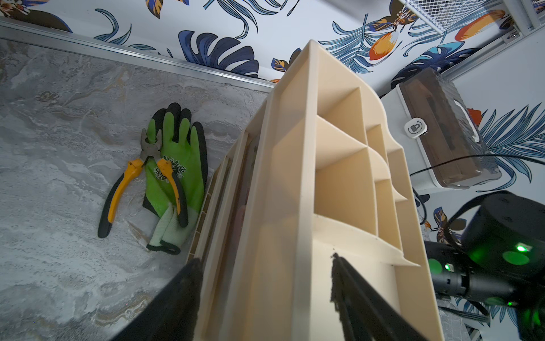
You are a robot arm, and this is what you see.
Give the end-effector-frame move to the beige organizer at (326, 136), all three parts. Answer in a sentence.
Head 41 millimeters to the right, 42 millimeters up and 65 millimeters forward.
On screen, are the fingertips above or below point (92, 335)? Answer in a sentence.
The fingertips appear above point (92, 335) in the shot.
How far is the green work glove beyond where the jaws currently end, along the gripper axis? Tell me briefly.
Roughly 252 millimeters.
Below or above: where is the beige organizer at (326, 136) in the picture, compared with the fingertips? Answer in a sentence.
In the picture, the beige organizer at (326, 136) is above the fingertips.
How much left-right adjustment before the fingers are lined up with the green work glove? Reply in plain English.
148 millimeters to the left to line up with the green work glove.
